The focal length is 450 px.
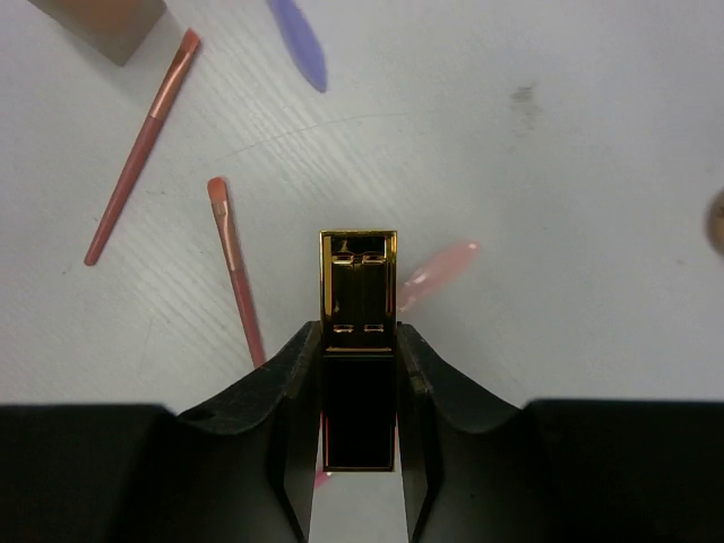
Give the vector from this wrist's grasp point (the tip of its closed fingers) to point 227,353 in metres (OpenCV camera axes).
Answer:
(-0.056, 0.015, 0.044)

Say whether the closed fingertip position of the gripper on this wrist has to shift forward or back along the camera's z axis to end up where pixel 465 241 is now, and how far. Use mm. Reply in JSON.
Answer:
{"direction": "forward", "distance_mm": 48}

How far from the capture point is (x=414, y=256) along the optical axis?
195 millimetres

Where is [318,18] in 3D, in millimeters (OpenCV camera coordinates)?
(-16, -101, 178)

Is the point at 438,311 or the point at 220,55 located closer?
the point at 220,55

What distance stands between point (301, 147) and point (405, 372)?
115mm

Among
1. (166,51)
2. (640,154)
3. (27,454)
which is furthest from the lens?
(640,154)

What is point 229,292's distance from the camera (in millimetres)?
189

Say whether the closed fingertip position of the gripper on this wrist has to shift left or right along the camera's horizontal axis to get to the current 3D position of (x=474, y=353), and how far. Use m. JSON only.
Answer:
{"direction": "right", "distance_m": 0.053}

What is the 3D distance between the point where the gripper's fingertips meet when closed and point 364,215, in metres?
0.061

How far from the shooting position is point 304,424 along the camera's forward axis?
0.314 ft

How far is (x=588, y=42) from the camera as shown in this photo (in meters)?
0.190

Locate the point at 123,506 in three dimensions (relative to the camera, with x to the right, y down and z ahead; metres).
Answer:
(-0.017, 0.018, 0.033)

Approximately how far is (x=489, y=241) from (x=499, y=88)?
65 mm

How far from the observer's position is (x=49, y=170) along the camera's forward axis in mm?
175

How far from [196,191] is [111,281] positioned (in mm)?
51

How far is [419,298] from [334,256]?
0.232 ft

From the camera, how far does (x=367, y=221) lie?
0.191 m

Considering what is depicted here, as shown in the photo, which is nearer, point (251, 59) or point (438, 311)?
point (251, 59)

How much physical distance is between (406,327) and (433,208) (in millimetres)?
74

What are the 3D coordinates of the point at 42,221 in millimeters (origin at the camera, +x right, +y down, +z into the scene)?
(-127, -20, 178)

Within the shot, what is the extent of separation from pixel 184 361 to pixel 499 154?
163 millimetres

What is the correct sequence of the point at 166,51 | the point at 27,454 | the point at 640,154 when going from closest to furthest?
the point at 27,454 → the point at 166,51 → the point at 640,154

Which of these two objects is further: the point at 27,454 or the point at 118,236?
the point at 118,236

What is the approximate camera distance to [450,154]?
19.1 cm

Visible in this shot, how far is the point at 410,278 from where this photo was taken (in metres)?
0.197

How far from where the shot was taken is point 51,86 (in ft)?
0.562
